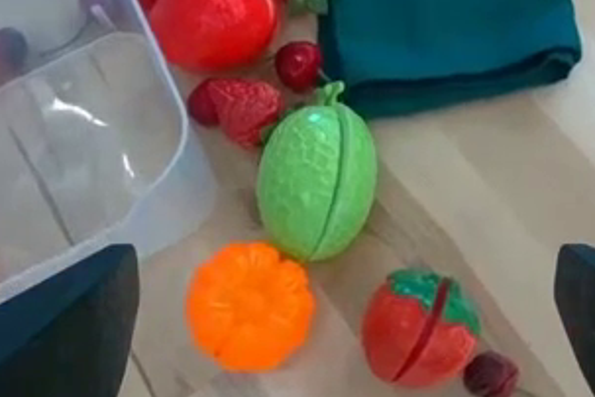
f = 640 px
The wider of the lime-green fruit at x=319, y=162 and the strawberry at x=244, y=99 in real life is the lime-green fruit.
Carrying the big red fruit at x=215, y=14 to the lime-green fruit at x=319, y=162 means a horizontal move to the right in the frame.
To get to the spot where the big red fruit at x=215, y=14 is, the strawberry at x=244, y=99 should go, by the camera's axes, 1.3 centimetres to the left, 3.8 centimetres up and 0.1 centimetres back.
